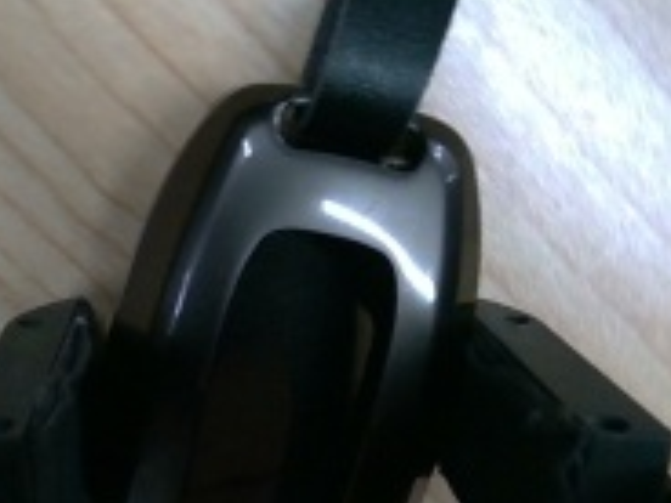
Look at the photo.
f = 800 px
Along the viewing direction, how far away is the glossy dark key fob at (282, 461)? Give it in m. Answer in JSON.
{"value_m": 0.081}
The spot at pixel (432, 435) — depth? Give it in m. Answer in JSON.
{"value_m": 0.085}
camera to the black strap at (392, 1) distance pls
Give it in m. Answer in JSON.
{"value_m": 0.078}
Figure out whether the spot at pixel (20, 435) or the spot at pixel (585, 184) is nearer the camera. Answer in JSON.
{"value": "spot at pixel (20, 435)"}
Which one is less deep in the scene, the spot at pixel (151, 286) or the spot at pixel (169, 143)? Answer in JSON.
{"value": "spot at pixel (151, 286)"}
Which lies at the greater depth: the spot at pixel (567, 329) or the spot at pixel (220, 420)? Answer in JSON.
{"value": "spot at pixel (567, 329)"}
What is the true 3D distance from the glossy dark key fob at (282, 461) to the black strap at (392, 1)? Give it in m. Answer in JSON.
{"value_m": 0.046}
